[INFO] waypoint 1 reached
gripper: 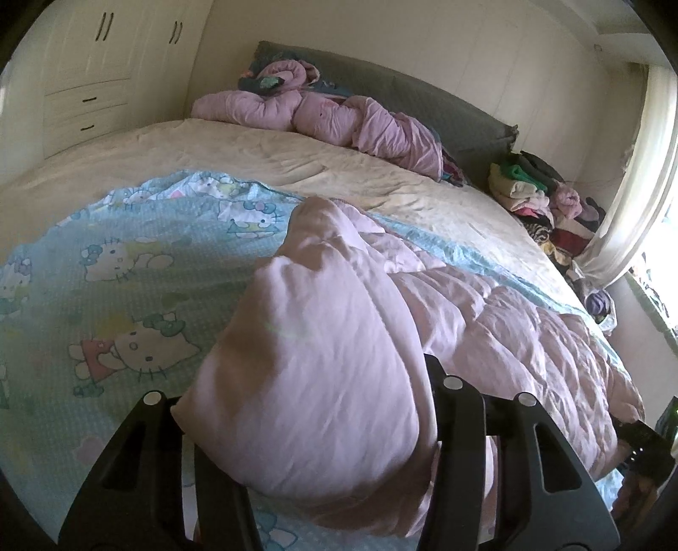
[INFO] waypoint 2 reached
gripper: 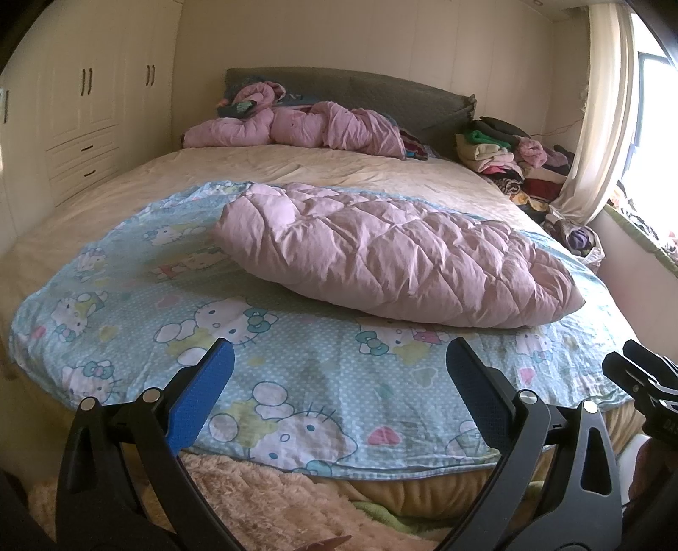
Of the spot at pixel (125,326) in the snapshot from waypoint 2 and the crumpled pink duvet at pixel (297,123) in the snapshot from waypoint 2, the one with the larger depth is the crumpled pink duvet at pixel (297,123) in the snapshot from waypoint 2.
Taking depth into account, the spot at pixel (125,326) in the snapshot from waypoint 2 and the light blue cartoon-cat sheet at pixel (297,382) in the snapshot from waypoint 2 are 22.4 centimetres apart.
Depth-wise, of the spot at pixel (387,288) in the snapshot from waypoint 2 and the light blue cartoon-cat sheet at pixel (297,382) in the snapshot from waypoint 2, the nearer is the light blue cartoon-cat sheet at pixel (297,382) in the snapshot from waypoint 2.
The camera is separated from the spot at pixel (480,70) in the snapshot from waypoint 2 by 167.4 centimetres.
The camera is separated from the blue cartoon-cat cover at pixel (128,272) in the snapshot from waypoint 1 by 22.4 centimetres.
